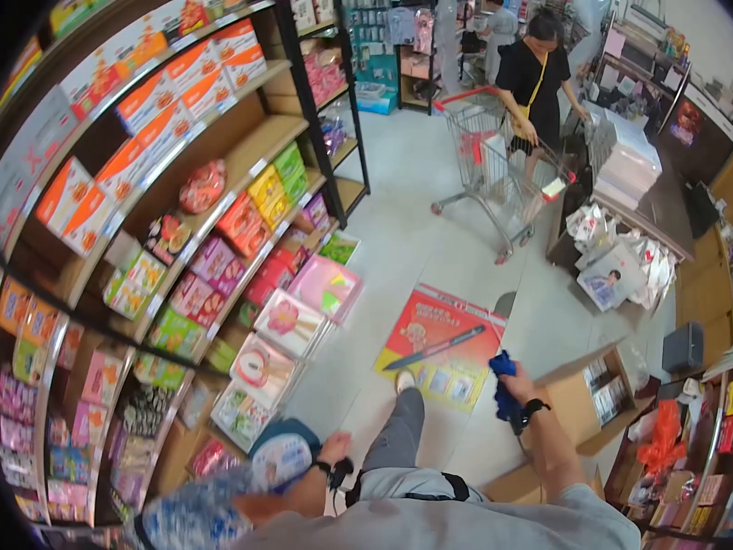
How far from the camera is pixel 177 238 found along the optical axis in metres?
0.797

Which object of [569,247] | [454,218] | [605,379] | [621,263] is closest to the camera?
[605,379]

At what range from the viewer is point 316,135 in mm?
1171

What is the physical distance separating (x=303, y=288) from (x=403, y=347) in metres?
0.625

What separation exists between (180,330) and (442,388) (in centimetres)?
123.5

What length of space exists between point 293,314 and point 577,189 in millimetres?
1949

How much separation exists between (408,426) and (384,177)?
5.495 feet

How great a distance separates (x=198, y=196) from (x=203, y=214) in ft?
0.230

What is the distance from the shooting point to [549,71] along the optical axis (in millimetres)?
864

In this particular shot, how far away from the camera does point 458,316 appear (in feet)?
4.756

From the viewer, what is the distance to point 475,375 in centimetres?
129.8

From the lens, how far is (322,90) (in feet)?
3.445

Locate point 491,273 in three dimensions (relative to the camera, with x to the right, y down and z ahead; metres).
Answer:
(0.715, -0.014, 1.515)

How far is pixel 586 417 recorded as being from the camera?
0.702 m

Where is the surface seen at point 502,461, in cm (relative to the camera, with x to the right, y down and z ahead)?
(59.6, 84.1, 95.8)

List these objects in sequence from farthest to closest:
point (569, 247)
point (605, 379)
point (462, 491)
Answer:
point (569, 247) → point (605, 379) → point (462, 491)

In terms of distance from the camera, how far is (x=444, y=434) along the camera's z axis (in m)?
1.207

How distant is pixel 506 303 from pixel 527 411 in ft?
3.388

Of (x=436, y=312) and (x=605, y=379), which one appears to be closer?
(x=605, y=379)

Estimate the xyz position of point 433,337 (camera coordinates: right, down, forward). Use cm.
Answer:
(35.0, 32.8, 142.7)

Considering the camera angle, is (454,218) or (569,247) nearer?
(569,247)

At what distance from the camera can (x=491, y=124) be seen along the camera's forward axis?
1216 mm
